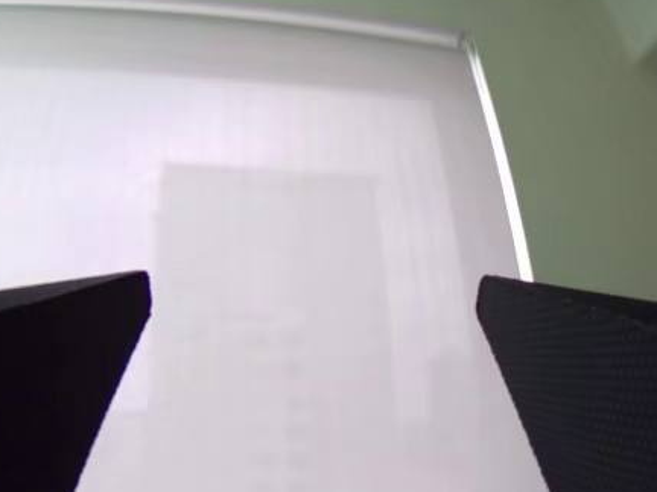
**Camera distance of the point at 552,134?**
~106.6 centimetres

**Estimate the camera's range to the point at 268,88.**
~88.4 centimetres

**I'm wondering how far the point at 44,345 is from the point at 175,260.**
~69.6 centimetres

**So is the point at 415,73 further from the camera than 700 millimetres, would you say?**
yes

